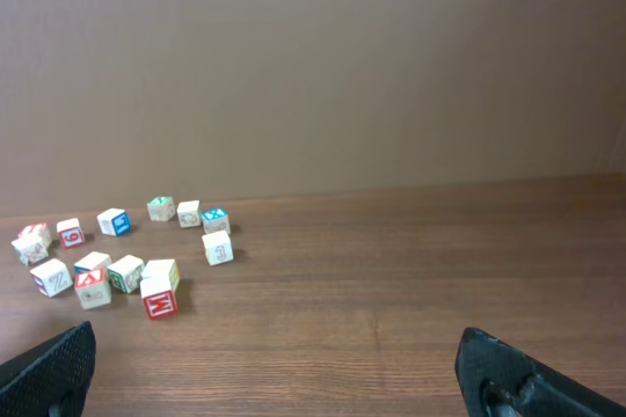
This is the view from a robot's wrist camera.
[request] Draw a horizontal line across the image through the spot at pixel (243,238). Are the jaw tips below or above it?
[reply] below
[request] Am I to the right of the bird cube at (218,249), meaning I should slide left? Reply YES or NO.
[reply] YES
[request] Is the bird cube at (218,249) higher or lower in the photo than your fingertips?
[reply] higher
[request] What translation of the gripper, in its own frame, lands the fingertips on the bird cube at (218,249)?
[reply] left: 7.2 centimeters, down: 16.6 centimeters, forward: 32.5 centimeters
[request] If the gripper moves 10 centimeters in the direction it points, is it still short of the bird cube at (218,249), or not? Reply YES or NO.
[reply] YES
